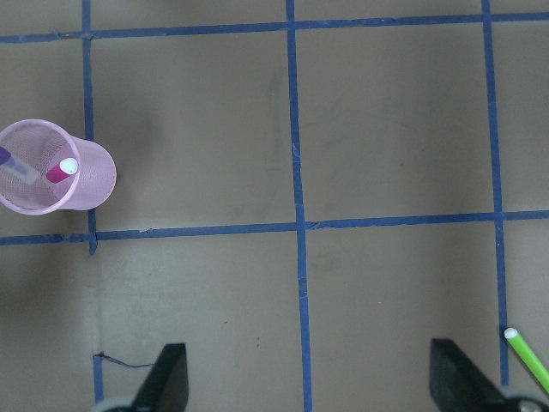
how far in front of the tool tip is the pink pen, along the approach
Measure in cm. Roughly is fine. 21 centimeters.
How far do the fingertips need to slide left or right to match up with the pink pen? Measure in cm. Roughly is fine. 20 centimeters to the left.
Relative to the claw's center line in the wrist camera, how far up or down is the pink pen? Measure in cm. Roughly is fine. 7 centimeters up.
